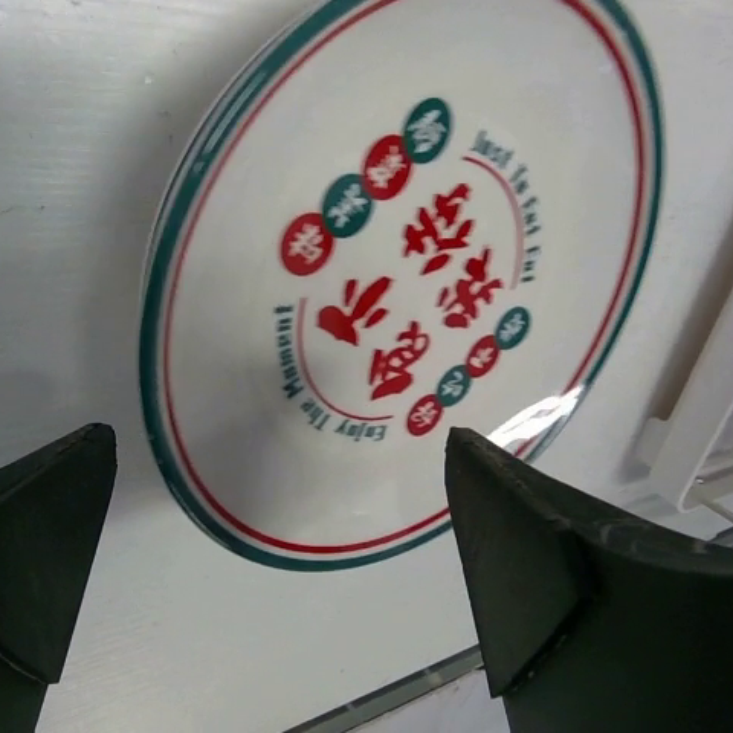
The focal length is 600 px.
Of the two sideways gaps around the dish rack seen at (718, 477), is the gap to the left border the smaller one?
no
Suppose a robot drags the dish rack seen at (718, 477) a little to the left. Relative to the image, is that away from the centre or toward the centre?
toward the centre
